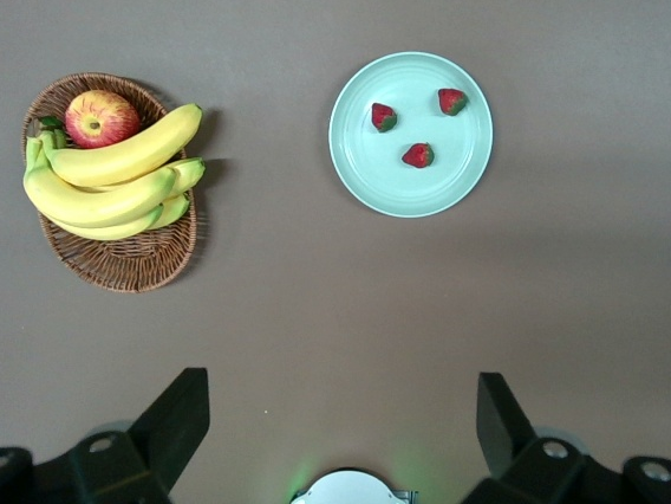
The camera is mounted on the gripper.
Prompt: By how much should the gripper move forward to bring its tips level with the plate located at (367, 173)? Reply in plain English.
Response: Moving straight along its axis, the tool tip reaches the level of the plate located at (367, 173) after 0.431 m.

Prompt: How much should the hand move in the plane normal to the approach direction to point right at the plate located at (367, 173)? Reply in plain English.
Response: To line the gripper up with the plate located at (367, 173) in its own frame, it should move 0.004 m right and 0.091 m up.

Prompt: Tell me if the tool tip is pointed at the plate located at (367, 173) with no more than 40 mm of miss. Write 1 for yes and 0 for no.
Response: 0

